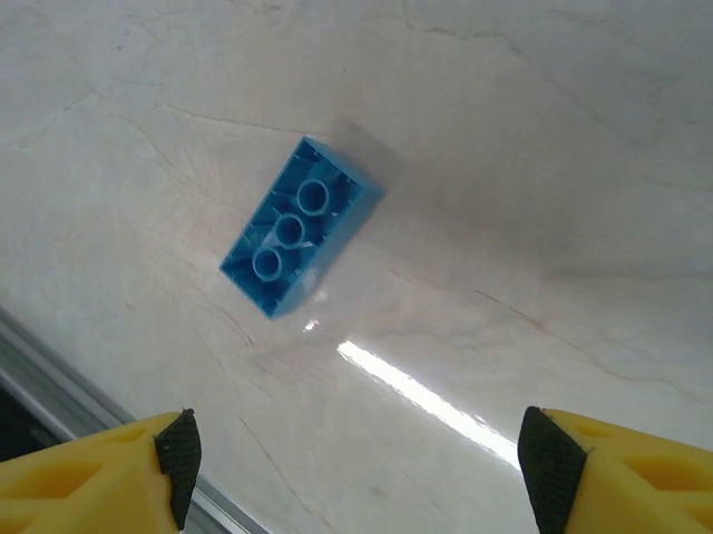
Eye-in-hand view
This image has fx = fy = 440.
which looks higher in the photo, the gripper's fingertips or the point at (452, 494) The gripper's fingertips.
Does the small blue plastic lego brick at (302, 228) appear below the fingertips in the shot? No.
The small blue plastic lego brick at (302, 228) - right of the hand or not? no
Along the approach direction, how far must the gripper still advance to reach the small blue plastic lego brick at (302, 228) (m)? 0.084 m.
